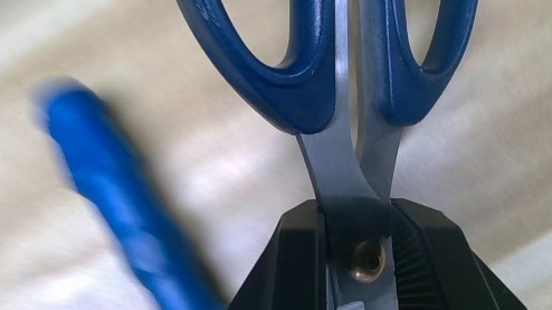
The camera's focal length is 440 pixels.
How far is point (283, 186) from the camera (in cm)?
13.9
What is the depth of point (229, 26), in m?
0.073
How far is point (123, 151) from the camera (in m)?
0.134
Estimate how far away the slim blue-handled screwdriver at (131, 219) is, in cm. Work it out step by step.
Physical size ≈ 1.6 cm
Edges: (112, 232), (161, 201)
Size in the image = √((161 - 112)² + (232 - 201)²) = 58 px
Depth = focal length × physical size / size in the image = 440 × 1.6 / 58 = 12.1 cm
